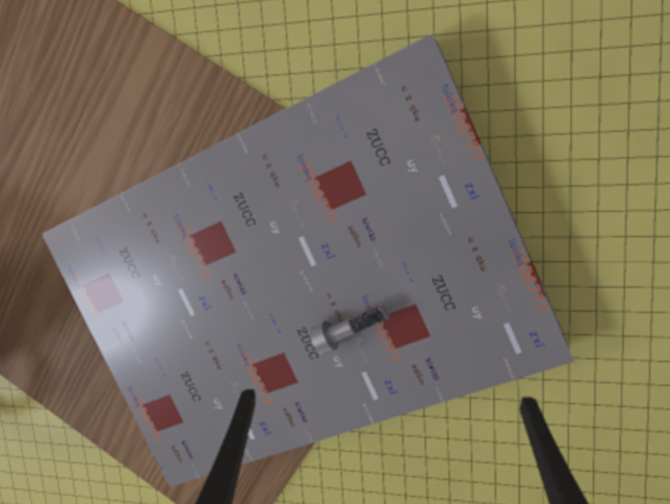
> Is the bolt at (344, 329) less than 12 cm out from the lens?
no
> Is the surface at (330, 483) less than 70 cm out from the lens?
yes
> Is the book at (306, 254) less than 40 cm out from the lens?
yes
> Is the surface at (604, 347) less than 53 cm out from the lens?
yes
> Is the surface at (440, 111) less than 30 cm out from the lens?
yes
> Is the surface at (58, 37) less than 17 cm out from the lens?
no
